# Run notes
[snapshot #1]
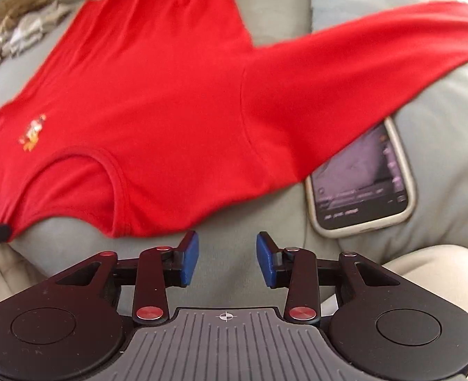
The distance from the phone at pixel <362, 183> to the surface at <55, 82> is forty-one centimetres.
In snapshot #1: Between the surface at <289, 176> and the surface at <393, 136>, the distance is nine centimetres.
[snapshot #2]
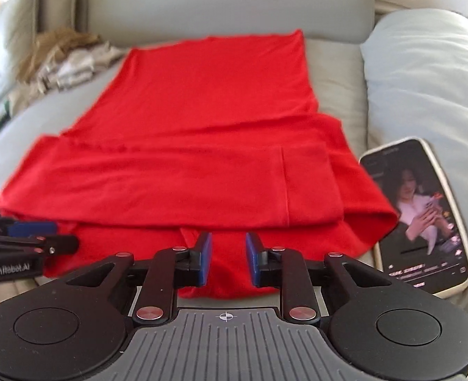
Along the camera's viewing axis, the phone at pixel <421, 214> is eighteen centimetres out.
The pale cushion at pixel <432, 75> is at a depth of twenty-four centimetres.
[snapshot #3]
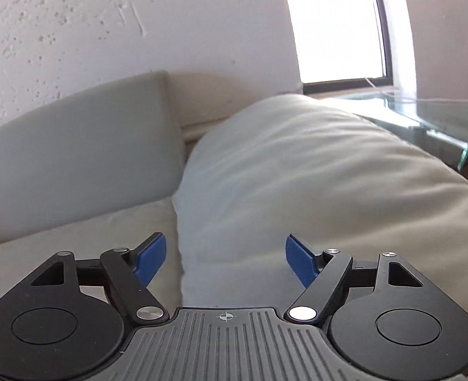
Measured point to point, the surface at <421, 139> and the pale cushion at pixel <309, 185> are thirty-four centimetres apart.
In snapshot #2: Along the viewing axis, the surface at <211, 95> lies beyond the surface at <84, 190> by eleven centimetres.
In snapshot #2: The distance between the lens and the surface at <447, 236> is fifteen centimetres.
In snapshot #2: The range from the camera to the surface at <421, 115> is twenty-three centimetres.
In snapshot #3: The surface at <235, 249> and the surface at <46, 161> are forty-four centimetres apart.
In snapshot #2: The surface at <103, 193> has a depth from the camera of twenty-four centimetres.
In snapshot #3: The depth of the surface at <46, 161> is forty-two centimetres.
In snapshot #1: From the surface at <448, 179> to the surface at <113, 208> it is twenty-five centimetres.
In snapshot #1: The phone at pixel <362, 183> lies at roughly seventeen centimetres from the camera.
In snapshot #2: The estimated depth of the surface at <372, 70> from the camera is thirty-six centimetres.
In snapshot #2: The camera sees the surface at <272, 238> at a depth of nineteen centimetres.
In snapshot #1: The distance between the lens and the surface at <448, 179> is fourteen centimetres.
